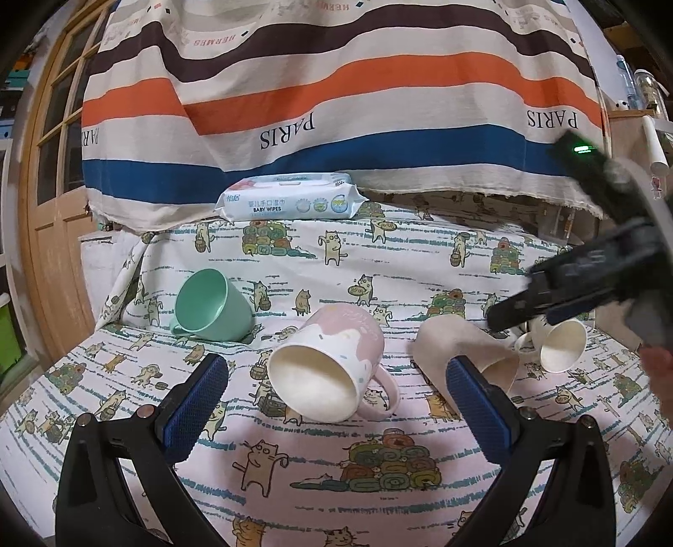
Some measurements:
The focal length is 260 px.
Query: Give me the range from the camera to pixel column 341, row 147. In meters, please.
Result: 0.389 meters
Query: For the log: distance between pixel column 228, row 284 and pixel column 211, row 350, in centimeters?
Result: 8.9 centimeters
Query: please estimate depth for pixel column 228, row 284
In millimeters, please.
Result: 306 millimeters
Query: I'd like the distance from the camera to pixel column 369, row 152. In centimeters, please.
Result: 38.3 centimeters
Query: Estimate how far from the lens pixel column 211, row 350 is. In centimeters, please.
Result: 29.5 centimeters
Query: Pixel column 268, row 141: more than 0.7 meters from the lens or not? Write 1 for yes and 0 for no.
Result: 0
